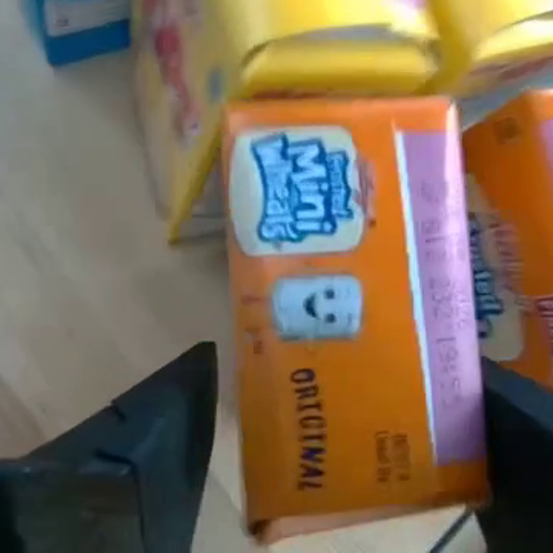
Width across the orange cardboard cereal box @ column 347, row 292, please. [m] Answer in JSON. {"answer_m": 0.038}
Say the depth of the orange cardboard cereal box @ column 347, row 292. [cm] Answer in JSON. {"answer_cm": 7.8}
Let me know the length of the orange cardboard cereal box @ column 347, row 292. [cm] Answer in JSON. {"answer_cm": 6.5}
